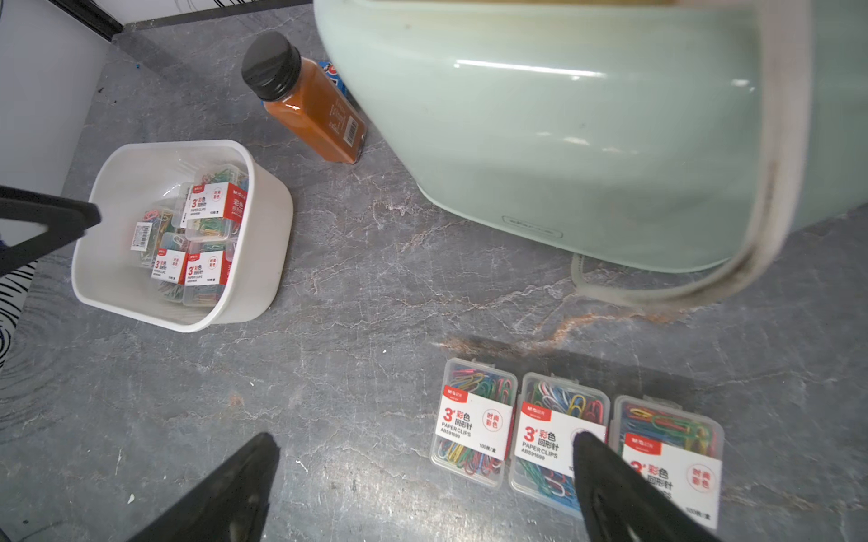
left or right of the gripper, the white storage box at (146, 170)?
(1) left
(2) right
(1)

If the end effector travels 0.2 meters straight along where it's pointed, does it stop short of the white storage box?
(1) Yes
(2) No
(1)

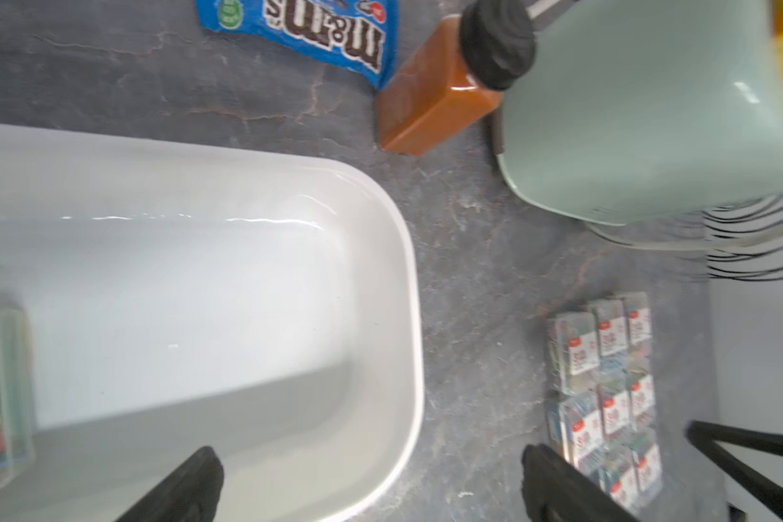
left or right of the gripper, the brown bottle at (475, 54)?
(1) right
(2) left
(1)

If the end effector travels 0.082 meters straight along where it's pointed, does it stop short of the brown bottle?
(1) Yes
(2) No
(1)

